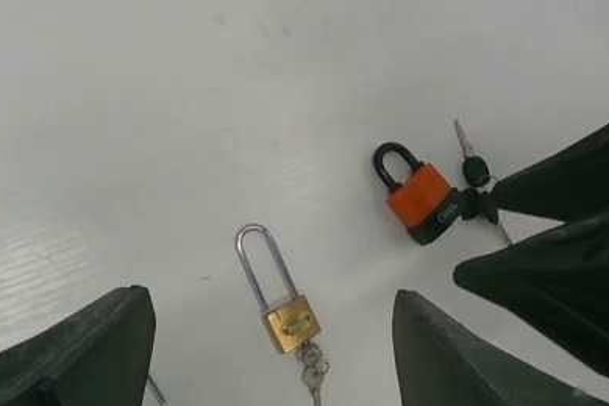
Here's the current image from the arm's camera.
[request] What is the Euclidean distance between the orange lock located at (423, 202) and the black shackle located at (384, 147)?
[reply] 0.047 metres.
